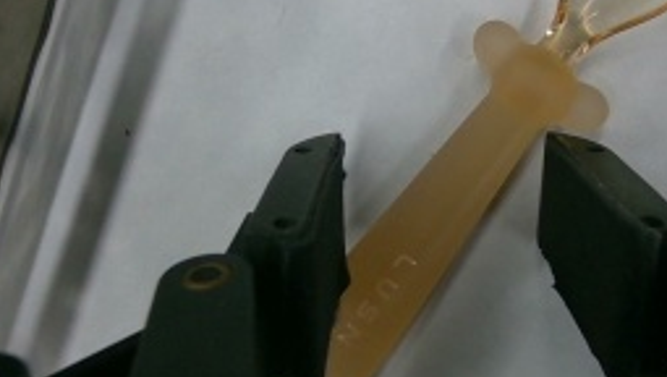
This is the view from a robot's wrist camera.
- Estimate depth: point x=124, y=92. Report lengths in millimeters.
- In camera coordinates, point x=124, y=92 has a depth of 123 millimeters.
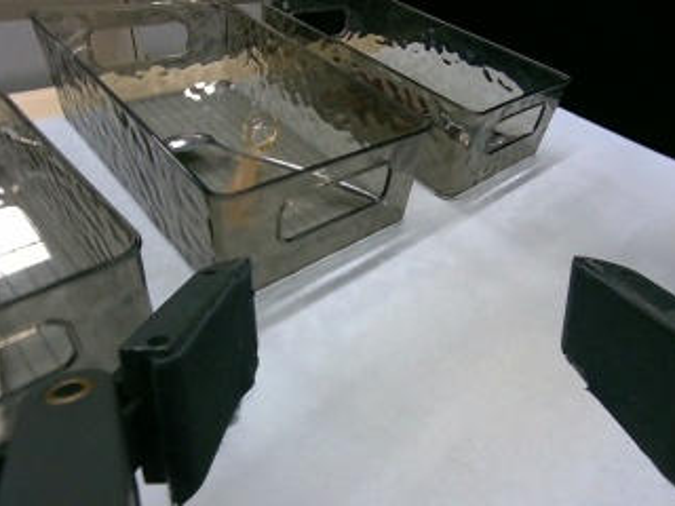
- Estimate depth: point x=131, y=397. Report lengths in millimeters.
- In camera coordinates, point x=131, y=397 has a depth of 69 millimeters.
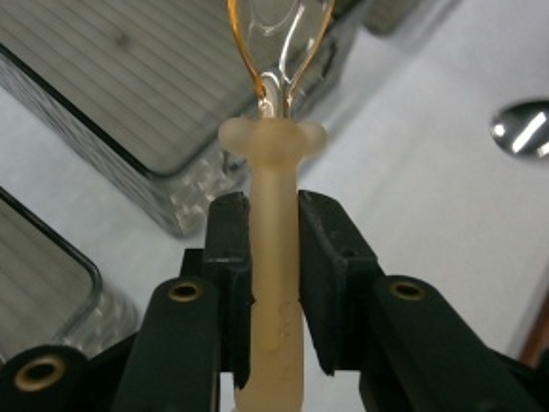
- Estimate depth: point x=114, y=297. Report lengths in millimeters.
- In camera coordinates, point x=114, y=297 has a depth of 201 millimeters.
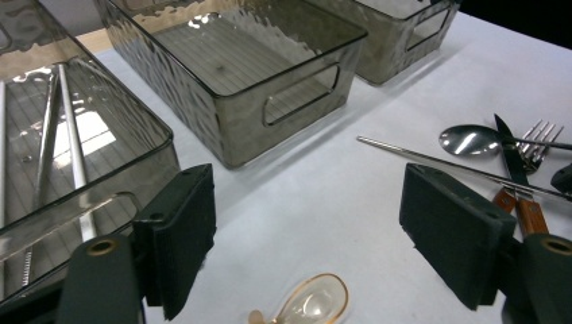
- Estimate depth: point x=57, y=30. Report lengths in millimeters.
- In camera coordinates, point x=57, y=30 has a depth of 258 millimeters.
